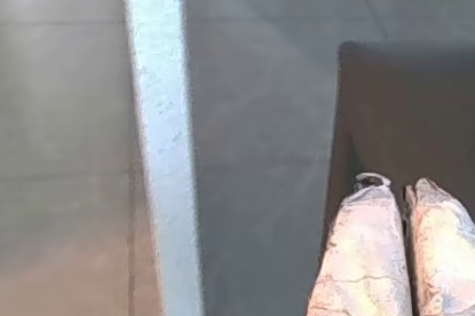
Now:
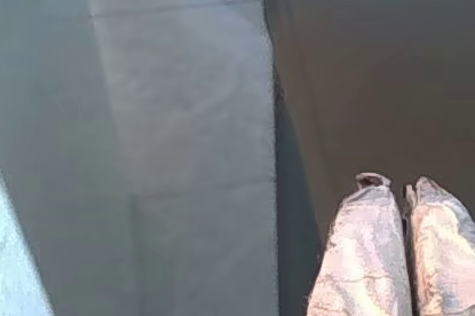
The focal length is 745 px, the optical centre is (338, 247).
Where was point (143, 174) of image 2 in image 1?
[196, 150]
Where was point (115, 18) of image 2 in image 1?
hidden
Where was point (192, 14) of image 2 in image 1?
[236, 26]
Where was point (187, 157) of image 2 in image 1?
[232, 139]
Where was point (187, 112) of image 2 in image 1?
[232, 104]
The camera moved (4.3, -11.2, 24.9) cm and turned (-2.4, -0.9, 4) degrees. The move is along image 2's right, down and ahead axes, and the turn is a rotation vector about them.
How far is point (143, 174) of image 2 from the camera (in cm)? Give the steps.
Same point in image 1: (196, 150)
Lens distortion: small
With the camera's turn undone = (196, 150) rotated by (2.4, 0.9, -4) degrees = (200, 128)
Parallax in x = 200 - 143 = 57 px
Pixels from centre = 200 - 338 = -138 px
Depth = (focal length * move right - pixels from centre * move ahead) / parallax = (745 * 4.3 - (-138) * 24.9) / 57 = (3203.5 - (-3436.2)) / 57 = 6639.7 / 57 = 116.5 cm
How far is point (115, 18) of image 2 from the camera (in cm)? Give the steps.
Same point in image 1: hidden, so can't triangulate
Depth by eye ≈ 152.0 cm
